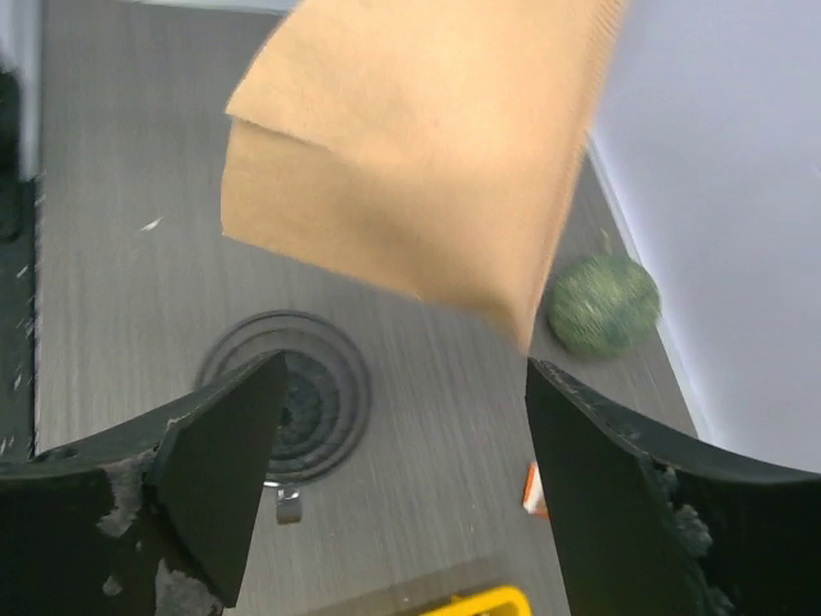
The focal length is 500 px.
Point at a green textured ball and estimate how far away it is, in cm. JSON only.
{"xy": [603, 300], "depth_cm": 52.4}
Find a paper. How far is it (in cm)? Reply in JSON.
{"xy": [406, 141], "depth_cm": 12.9}
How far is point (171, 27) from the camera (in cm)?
61.7
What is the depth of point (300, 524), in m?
0.458
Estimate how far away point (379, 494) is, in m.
0.489
